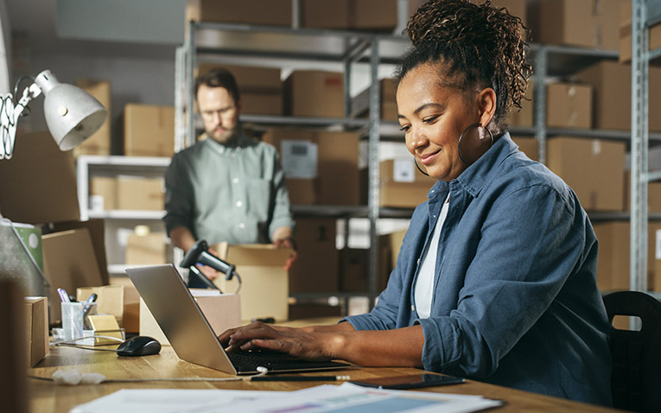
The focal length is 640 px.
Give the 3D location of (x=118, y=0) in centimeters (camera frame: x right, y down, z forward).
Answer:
(-155, -151, 470)

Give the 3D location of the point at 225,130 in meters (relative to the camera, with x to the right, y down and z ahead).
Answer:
(-0.45, -0.33, 2.73)

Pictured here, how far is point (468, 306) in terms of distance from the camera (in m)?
0.94

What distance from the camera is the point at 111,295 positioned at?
5.25ft

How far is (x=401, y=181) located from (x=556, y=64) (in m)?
1.29

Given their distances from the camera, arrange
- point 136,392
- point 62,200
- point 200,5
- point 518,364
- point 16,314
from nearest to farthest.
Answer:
point 16,314 → point 136,392 → point 518,364 → point 62,200 → point 200,5

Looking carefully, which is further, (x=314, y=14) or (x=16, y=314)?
(x=314, y=14)

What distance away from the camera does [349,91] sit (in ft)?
12.3

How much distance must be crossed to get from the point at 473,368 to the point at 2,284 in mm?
686

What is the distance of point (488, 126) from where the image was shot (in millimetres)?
1172

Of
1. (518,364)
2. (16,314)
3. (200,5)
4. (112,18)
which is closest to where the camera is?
(16,314)

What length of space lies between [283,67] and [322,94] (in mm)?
1883

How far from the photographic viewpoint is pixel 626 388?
1.05m

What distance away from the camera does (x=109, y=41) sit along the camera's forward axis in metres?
5.34

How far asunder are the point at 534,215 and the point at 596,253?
169 mm

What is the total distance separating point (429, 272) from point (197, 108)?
233cm

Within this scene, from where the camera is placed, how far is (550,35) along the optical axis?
3660 millimetres

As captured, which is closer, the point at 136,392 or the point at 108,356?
the point at 136,392

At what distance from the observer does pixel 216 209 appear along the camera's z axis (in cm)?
279

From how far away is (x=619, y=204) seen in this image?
3663 millimetres

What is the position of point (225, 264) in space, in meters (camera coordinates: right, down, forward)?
(-0.28, 0.16, 1.72)

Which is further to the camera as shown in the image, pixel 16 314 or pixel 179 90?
pixel 179 90

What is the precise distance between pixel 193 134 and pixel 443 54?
2.29 m
